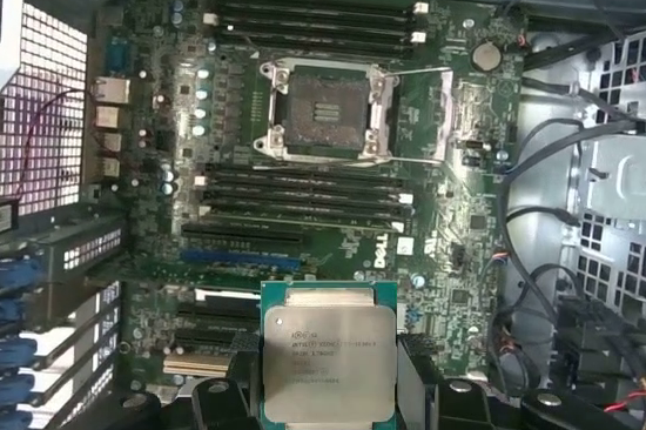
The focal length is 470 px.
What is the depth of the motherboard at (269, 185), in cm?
35.5
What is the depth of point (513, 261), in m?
0.345
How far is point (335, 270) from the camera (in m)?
0.358
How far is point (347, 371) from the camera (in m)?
0.147
